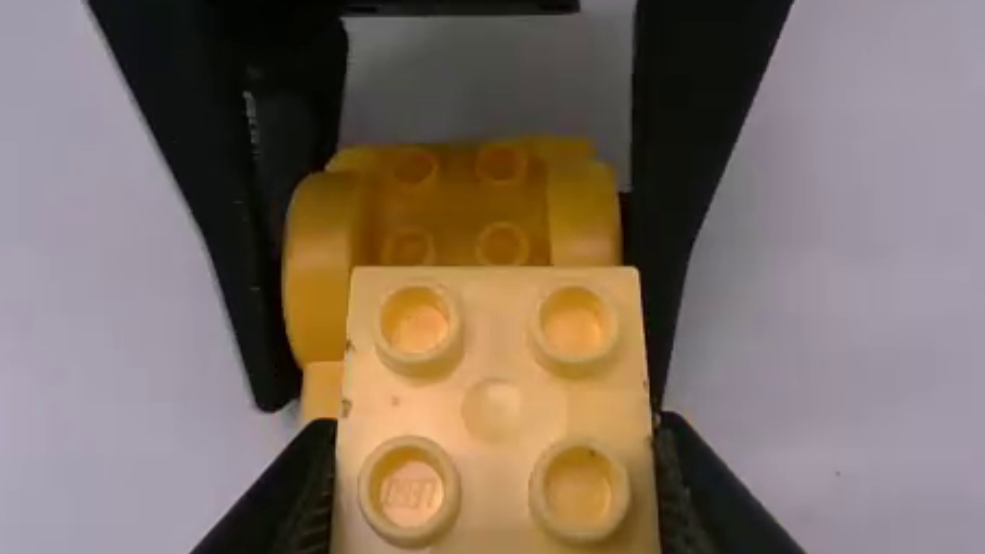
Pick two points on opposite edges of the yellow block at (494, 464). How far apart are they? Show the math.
Physical span ~ 3.1 cm
Edges: (338, 464), (652, 464)
Span in the image = 652 - 338 = 314 px
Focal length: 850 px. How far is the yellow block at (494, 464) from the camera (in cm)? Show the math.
Distance from the camera = focal length * physical span / span in the image = 850 * 3.1 / 314 = 8.4 cm
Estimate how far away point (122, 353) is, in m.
0.17
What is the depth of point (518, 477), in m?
0.08
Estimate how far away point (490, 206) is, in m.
0.13
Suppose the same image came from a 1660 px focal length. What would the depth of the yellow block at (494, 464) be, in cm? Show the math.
Distance from the camera = focal length * physical span / span in the image = 1660 * 3.1 / 314 = 16.4 cm
